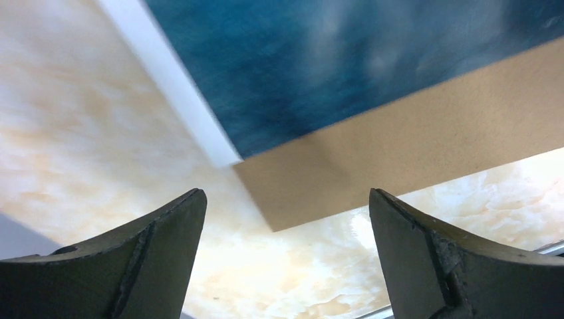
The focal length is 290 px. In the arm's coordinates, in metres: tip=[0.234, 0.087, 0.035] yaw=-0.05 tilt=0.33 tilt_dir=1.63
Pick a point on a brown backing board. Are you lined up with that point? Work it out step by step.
Brown backing board: at (478, 122)
Going straight down, the gripper lands at: (288, 172)
Error right in the image ≈ 0.101 m
Error up in the image ≈ 0.033 m
Image right, in the arm's axes = (cos(yaw), sin(yaw)) = (cos(-0.05), sin(-0.05)) = (0.999, -0.050)
Image up, in the arm's axes = (-sin(yaw), cos(yaw)) = (0.050, 0.999)
Move = error right * image right + error up * image up = 0.101 * (0.999, -0.050) + 0.033 * (0.050, 0.999) = (0.103, 0.028) m
New position = tip + move = (0.234, 0.087) + (0.103, 0.028) = (0.337, 0.115) m
Length of the move = sqrt(0.103^2 + 0.028^2) = 0.107 m
Lined up (within 0.02 m)? 0.107 >= 0.02, so no
